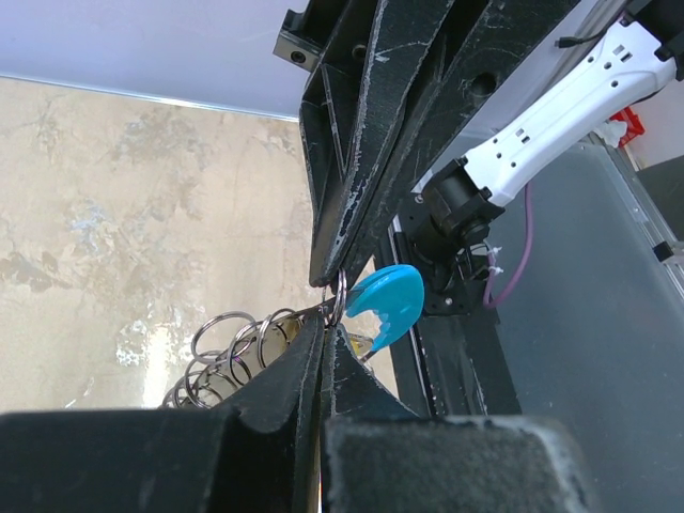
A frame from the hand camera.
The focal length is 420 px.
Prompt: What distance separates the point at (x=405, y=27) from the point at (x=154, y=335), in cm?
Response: 40.6 centimetres.

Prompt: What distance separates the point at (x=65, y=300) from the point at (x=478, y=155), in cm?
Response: 45.8 centimetres.

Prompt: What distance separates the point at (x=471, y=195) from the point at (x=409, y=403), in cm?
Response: 24.4 centimetres.

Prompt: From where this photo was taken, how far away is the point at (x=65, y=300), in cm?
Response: 41.8 centimetres.

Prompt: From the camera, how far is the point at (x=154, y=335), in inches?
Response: 16.7 inches.

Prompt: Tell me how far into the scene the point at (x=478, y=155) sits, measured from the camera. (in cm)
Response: 45.5 centimetres.

